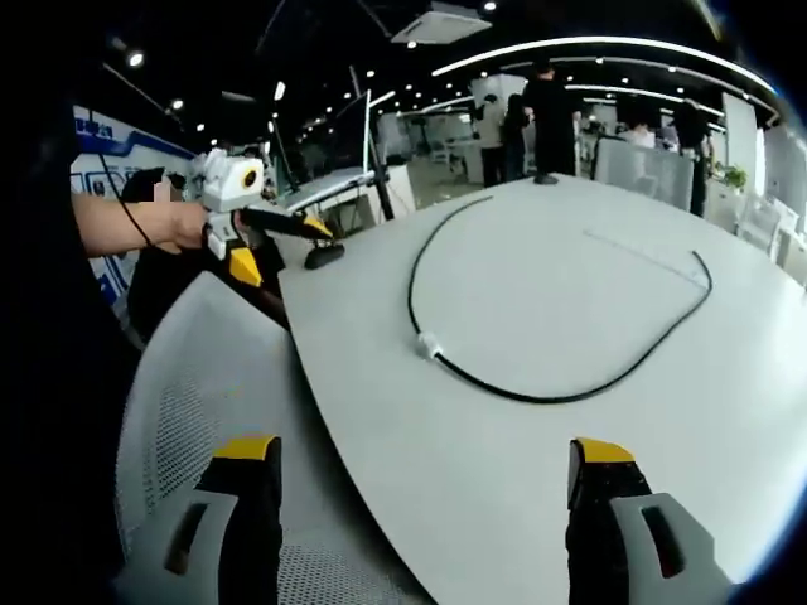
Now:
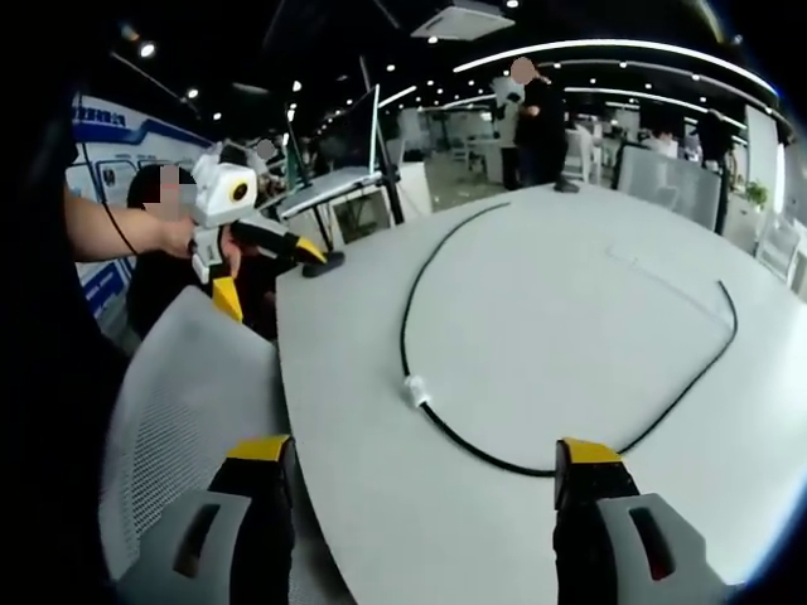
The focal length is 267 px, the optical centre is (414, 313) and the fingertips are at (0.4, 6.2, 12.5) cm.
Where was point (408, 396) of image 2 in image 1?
[422, 350]
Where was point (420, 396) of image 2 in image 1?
[433, 348]
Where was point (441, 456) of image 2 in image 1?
[458, 394]
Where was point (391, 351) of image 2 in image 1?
[400, 316]
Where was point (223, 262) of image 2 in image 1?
[239, 238]
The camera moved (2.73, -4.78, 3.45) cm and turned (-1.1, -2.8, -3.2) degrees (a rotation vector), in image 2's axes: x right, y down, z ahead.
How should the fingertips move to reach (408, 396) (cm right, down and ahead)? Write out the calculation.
Match in image 1: (422, 350)
Lens distortion: too large to triangulate
Depth ≈ 26.4 cm
Right of the camera ≈ -0.7 cm
Down from the camera ≈ 8.5 cm
From the fingertips = (right, down, depth) - fingertips = (-0.7, 8.5, 26.4) - (0.4, 6.2, 12.5) = (-1.1, 2.3, 13.9) cm
Between the fingers? no
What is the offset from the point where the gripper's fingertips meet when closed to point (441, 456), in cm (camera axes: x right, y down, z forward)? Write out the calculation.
Match in image 1: (458, 394)
Lens distortion: too large to triangulate
Depth ≈ 20.5 cm
Right of the camera ≈ 2.3 cm
Down from the camera ≈ 12.3 cm
From the fingertips = (right, down, depth) - fingertips = (2.3, 12.3, 20.5) - (0.4, 6.2, 12.5) = (1.9, 6.1, 8.0) cm
Between the fingers? no
